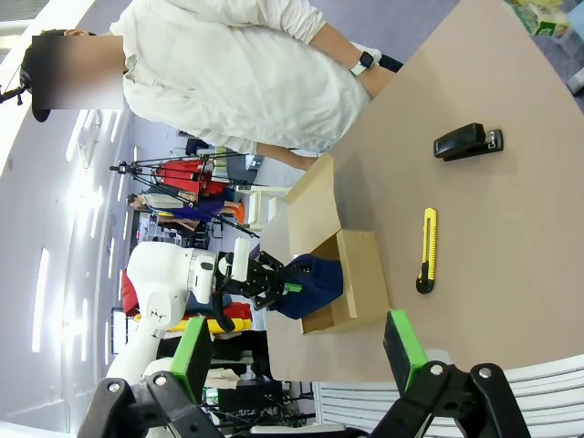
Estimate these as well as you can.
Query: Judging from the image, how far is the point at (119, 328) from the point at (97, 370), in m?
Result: 1.23
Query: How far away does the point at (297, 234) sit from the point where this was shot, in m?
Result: 0.85
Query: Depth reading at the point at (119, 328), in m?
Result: 6.13
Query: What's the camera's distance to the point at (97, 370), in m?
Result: 5.03
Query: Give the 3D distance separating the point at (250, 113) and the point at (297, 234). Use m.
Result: 0.33
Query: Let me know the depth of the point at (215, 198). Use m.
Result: 4.23
